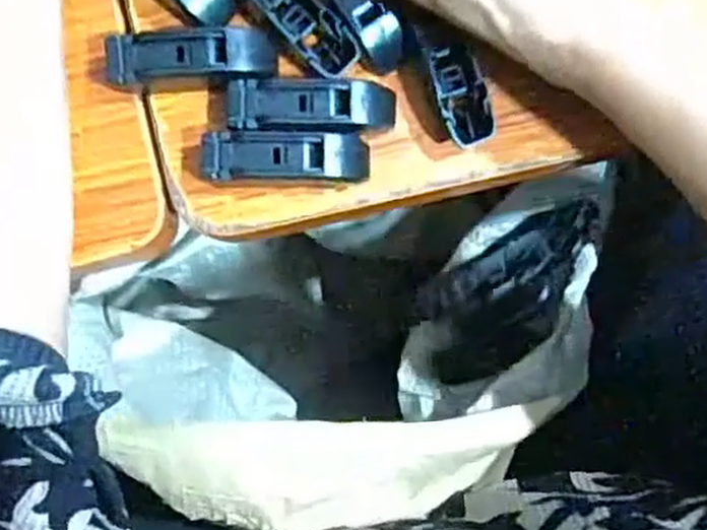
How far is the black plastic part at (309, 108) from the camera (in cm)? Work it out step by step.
Edges: (224, 103), (395, 106)
Real span ~ 5.7 cm
Span in the image = sqrt((395 - 224)**2 + (106 - 103)**2) = 171 px
Focal length ~ 810 px
Depth = focal length * real span / span in the image = 810 * 5.7 / 171 = 27.0 cm
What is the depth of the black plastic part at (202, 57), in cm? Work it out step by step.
Edges: (104, 62), (278, 49)
Real span ~ 5.8 cm
Span in the image = sqrt((278 - 104)**2 + (62 - 49)**2) = 174 px
Depth = focal length * real span / span in the image = 810 * 5.8 / 174 = 27.0 cm
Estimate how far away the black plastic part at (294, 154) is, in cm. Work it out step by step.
Edges: (199, 156), (368, 156)
Real span ~ 5.7 cm
Span in the image = 368 - 199 = 169 px
Depth = focal length * real span / span in the image = 810 * 5.7 / 169 = 27.3 cm
